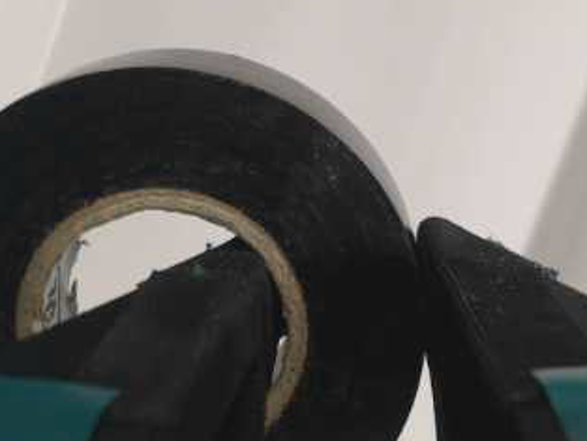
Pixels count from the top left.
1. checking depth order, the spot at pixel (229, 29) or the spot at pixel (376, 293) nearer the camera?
spot at pixel (376, 293)
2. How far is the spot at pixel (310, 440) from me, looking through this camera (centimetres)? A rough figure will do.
14
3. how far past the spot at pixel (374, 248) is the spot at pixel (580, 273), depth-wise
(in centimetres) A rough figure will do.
24
